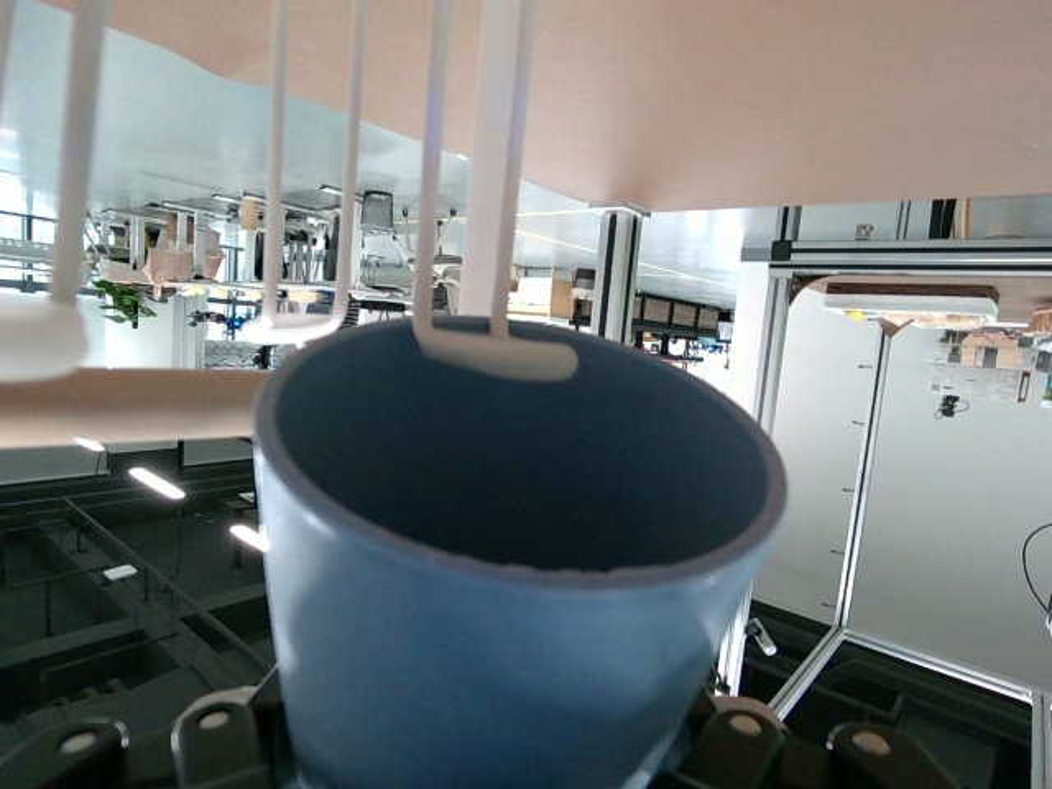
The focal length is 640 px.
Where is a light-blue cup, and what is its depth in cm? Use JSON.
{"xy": [512, 609], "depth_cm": 7.6}
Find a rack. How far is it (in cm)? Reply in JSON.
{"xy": [477, 249], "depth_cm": 14.9}
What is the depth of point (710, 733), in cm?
10.5
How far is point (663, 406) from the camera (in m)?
0.125
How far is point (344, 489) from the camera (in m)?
0.124
